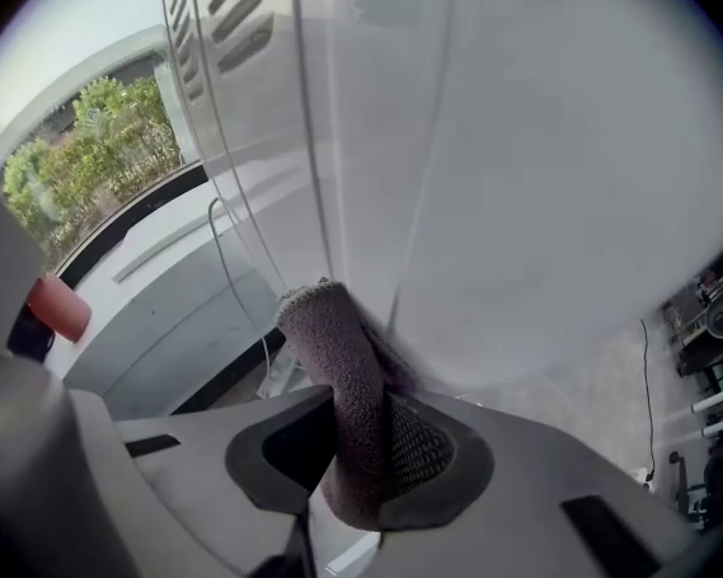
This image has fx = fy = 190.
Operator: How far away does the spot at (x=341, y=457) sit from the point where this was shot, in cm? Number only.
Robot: 8.3
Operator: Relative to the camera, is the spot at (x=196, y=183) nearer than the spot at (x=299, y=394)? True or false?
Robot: false
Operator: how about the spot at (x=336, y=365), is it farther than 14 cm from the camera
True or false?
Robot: false
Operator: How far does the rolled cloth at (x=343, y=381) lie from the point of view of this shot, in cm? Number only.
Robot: 8.9
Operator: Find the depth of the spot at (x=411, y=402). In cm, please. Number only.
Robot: 7.8
